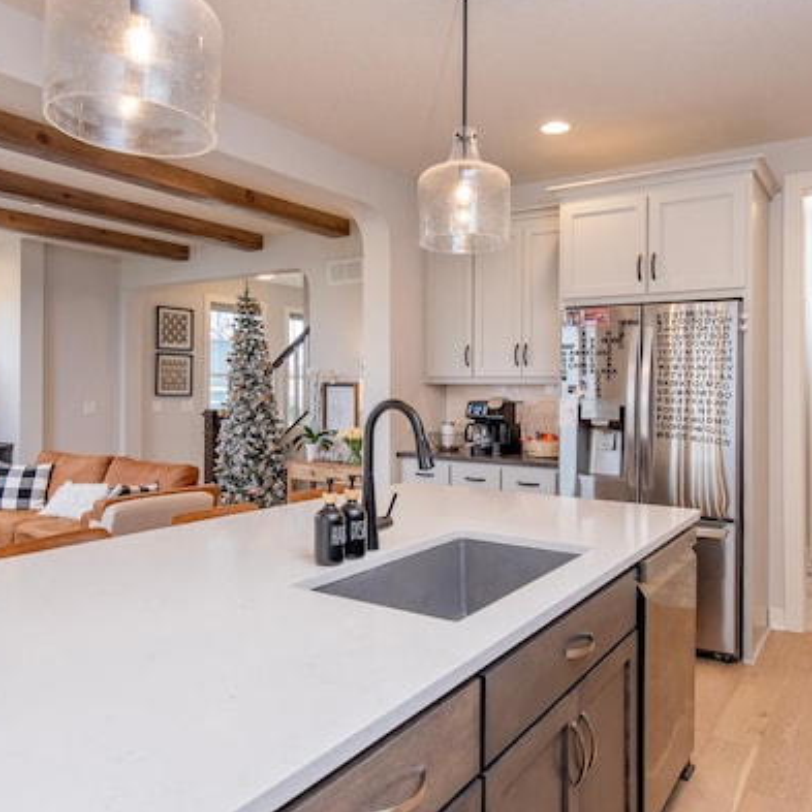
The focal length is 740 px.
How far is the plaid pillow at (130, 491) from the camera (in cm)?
485.9
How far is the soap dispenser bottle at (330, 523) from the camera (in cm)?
173.5
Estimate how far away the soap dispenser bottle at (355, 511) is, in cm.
179.4
